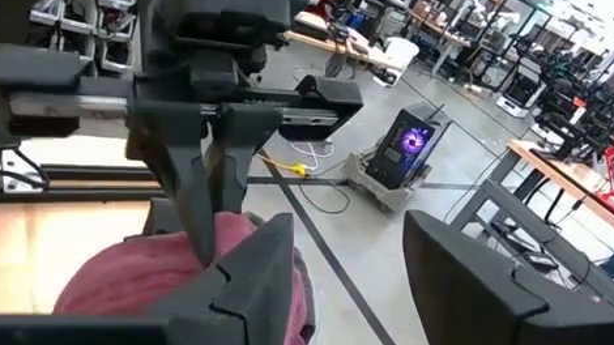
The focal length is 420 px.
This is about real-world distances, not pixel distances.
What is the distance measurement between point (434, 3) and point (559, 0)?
144.9 cm

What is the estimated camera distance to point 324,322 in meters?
1.846

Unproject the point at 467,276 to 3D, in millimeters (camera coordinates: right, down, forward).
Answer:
(28, 18, 73)

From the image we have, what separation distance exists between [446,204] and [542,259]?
29.56 inches

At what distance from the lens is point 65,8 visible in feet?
6.383

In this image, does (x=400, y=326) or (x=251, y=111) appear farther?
(x=400, y=326)

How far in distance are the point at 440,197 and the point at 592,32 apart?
300.5 cm

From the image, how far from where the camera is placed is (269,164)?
8.899 ft

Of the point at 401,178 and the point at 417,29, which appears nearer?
the point at 401,178

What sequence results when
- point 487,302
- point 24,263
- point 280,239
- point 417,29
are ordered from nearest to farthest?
point 487,302, point 280,239, point 24,263, point 417,29

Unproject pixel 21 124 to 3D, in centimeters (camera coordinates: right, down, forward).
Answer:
(-13.3, -2.2, 19.4)

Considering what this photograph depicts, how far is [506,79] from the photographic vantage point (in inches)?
209.07

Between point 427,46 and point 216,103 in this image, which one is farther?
point 427,46

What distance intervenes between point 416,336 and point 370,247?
1.874 feet

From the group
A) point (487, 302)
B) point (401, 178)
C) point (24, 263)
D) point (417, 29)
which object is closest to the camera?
point (487, 302)

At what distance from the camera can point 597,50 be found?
4.547 metres

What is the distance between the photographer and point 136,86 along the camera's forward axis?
20.0cm

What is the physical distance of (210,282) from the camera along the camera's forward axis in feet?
0.223

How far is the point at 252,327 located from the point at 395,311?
218.9 centimetres

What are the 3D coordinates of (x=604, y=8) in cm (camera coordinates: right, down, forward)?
(320.4, -176.7, 441.7)

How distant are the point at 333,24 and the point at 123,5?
147.7 cm

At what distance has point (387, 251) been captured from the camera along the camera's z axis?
8.189 feet

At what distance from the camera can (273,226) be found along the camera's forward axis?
9.5 cm
